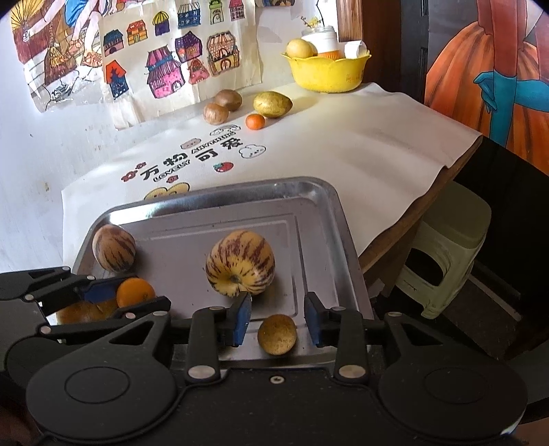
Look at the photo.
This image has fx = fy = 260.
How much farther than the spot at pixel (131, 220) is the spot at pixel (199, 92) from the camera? The spot at pixel (199, 92) is 7.8 inches farther back.
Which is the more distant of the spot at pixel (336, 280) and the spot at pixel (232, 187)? The spot at pixel (232, 187) is further away.
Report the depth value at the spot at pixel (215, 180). Maybe 13.3 inches.
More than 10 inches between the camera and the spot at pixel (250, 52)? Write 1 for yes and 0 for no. 1
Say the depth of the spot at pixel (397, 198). It's about 10.7 inches away.
